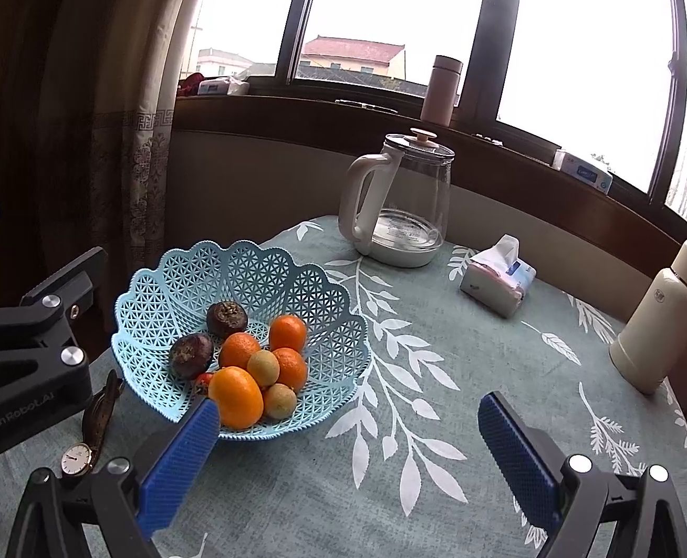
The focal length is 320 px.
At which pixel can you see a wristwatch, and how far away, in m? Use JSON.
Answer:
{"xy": [89, 436], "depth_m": 0.162}

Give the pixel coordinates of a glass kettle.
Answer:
(398, 204)

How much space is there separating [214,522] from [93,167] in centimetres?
108.4

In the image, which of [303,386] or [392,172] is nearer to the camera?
[303,386]

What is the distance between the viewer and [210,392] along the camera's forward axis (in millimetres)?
197

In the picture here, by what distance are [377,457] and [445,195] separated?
0.383 metres

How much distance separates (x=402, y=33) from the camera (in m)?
0.663

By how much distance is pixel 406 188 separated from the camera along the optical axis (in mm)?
464

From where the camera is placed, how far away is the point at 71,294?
88 mm

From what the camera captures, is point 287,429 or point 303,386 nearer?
point 287,429

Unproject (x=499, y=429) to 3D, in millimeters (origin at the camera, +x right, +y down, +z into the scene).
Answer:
(51, 48, 89)

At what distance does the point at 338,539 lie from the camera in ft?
0.520

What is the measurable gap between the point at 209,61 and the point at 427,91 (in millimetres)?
756

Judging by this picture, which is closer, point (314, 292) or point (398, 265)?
point (314, 292)

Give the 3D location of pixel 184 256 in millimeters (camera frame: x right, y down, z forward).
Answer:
(-156, -25, 291)

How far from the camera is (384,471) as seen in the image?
21.3cm

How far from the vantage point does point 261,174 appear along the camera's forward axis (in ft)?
2.609

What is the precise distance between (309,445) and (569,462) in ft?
0.666

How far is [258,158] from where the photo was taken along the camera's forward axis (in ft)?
2.557

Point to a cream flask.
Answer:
(667, 319)

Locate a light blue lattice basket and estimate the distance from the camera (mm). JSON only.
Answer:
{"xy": [299, 283], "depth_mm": 336}

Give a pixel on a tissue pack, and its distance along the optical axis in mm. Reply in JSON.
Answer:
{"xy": [499, 278], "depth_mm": 427}
